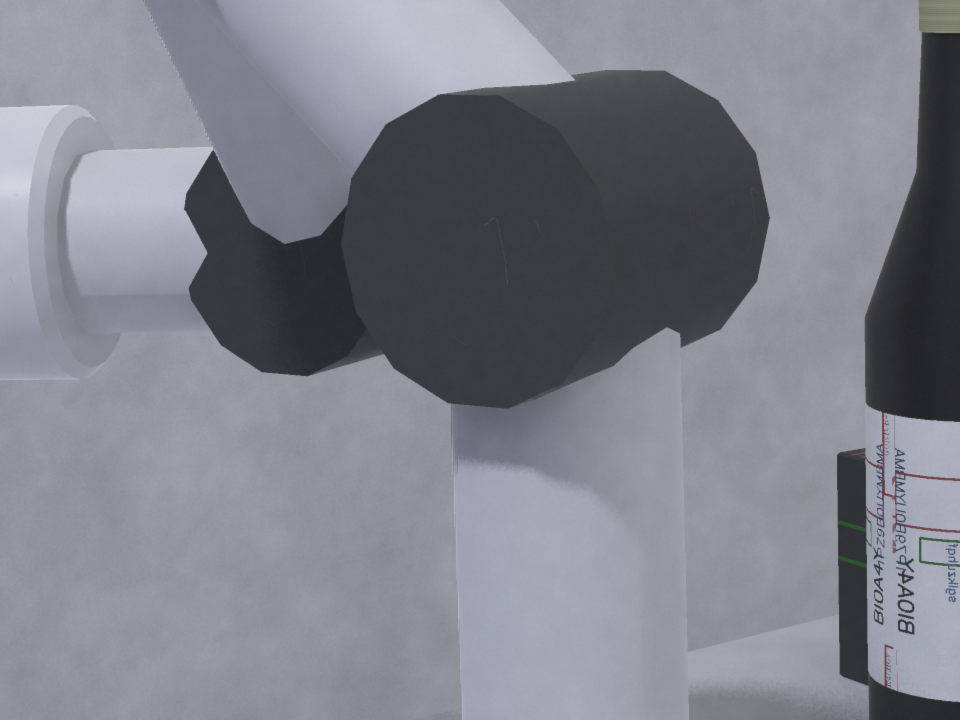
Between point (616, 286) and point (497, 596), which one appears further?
point (497, 596)

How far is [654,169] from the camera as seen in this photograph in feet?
1.646

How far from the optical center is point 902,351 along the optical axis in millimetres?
689

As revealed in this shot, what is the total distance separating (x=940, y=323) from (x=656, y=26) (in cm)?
57.0

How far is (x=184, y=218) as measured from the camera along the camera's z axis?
0.644 meters

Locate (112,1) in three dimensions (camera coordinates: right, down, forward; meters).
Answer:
(-0.148, -0.145, 1.067)

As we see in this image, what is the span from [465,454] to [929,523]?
20.8 centimetres

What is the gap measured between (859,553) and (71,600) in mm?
381

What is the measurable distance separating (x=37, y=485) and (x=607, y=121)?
2.018ft

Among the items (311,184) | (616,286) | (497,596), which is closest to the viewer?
(616,286)

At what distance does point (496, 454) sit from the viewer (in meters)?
0.515

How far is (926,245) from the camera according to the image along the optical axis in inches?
27.09

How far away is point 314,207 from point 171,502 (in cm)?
51.0

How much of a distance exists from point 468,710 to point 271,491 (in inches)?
24.04

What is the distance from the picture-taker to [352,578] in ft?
3.832

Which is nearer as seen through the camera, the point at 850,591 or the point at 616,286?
the point at 616,286

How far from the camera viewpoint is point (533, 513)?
513 millimetres

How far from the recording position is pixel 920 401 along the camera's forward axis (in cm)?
68.7

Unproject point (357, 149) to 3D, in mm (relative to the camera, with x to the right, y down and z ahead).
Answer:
(-24, -42, 523)

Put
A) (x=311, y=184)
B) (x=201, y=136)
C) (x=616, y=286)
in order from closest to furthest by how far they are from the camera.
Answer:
(x=616, y=286) < (x=311, y=184) < (x=201, y=136)

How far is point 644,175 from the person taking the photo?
497 mm

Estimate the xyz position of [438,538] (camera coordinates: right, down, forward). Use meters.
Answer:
(-0.019, 0.080, 1.193)

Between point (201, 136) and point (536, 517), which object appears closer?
point (536, 517)
